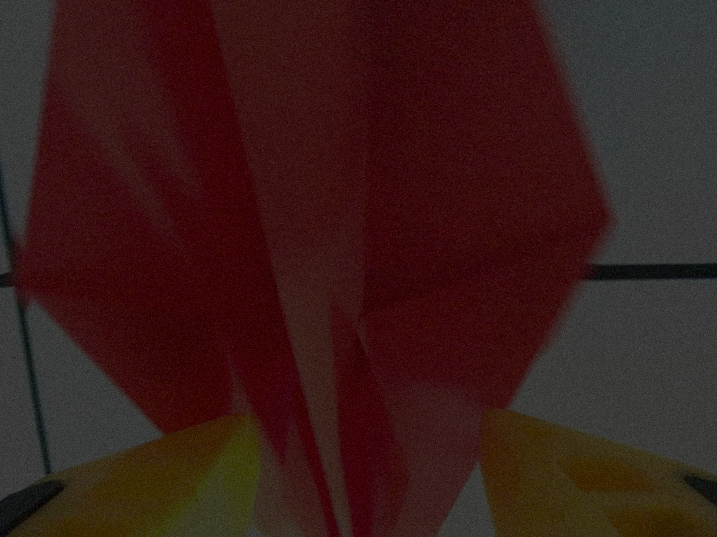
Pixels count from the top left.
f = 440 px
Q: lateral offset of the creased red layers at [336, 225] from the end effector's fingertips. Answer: 0.3 inches to the left.
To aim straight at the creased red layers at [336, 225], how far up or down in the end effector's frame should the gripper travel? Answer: 1.4 inches up.
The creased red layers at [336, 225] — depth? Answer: 4.0 inches.
